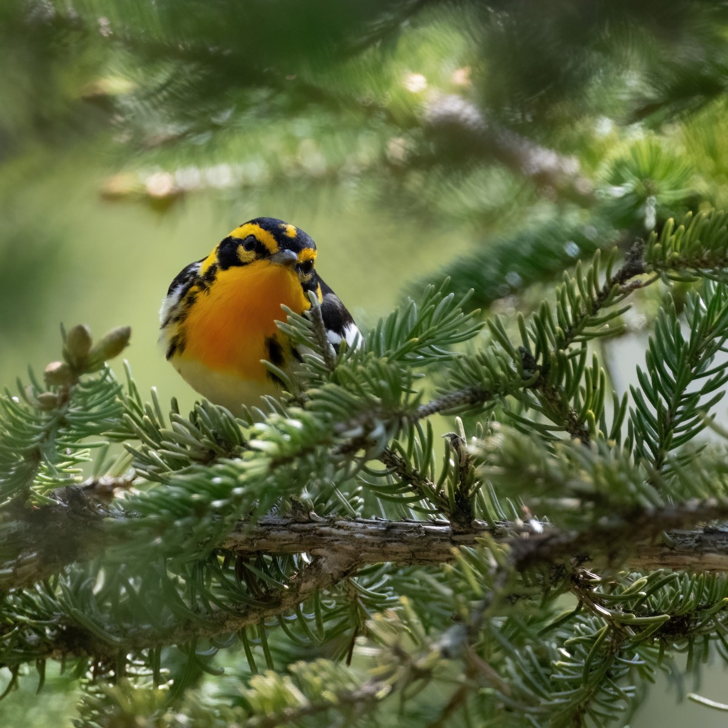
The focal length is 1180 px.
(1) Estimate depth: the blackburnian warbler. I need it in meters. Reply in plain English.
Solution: It's about 0.27 m away.
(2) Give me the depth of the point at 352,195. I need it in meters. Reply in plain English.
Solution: The depth is 0.35 m.
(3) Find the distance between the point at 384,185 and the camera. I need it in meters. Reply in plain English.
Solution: Around 0.34 m.
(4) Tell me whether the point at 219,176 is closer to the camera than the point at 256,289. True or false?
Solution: false
